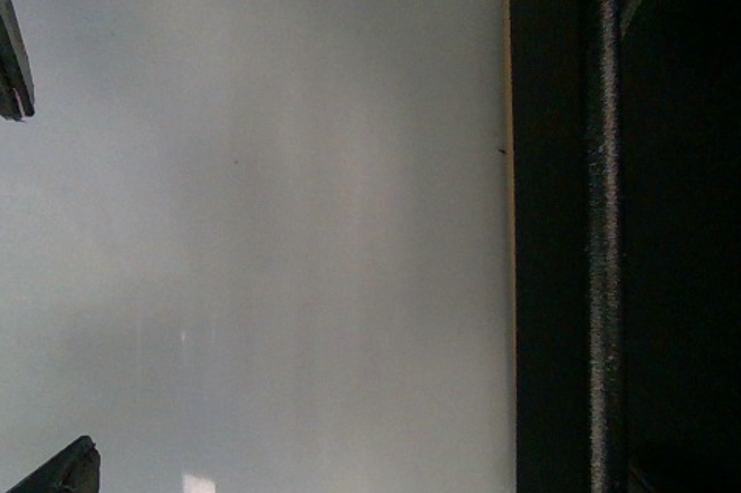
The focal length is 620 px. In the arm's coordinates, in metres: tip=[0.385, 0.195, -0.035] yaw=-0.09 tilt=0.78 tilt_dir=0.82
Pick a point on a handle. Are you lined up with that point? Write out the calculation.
Handle: pixel (604, 339)
Spot straight below the gripper: (133, 413)
Offset right in the image ≈ 0.006 m
Offset up in the image ≈ 0.020 m
Image right, in the arm's axes = (cos(yaw), sin(yaw)) = (cos(-0.09), sin(-0.09)) = (0.996, -0.090)
Image up, in the arm's axes = (-sin(yaw), cos(yaw)) = (0.090, 0.996)
Move = offset right × image right + offset up × image up = 0.006 × (0.996, -0.090) + 0.020 × (0.090, 0.996) = (0.008, 0.019) m
Target = tip + move = (0.385, 0.195) + (0.008, 0.019) = (0.393, 0.214) m
Distance to move = √(0.008² + 0.019²) = 0.021 m
Lined up (within 0.02 m)? 0.021 ≥ 0.02, so no
